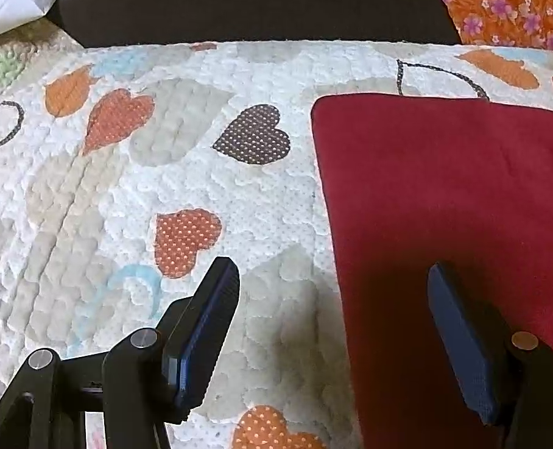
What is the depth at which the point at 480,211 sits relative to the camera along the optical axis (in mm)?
189

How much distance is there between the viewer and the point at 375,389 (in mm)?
161

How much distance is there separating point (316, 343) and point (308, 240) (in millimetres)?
77

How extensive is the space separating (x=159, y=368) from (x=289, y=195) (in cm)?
22.6

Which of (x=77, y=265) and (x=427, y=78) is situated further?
(x=427, y=78)

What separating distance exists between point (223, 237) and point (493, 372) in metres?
0.231

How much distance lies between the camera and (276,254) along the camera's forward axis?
0.262m

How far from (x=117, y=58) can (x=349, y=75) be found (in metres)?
0.322

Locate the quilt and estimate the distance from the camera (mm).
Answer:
(94, 206), 308 mm

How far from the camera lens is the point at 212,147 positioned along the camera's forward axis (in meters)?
0.335

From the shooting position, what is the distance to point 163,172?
0.325 m

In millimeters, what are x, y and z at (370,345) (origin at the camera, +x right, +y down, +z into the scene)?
(44, 60, 173)

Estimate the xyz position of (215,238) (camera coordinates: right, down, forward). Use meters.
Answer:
(-0.046, 0.011, 0.280)

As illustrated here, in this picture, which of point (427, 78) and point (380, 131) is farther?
point (427, 78)

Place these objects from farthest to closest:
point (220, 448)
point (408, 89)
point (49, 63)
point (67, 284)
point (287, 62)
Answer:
point (49, 63), point (287, 62), point (408, 89), point (67, 284), point (220, 448)

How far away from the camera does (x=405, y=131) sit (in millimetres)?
235

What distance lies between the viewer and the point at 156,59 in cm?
44.0

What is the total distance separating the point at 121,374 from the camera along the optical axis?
0.230ft
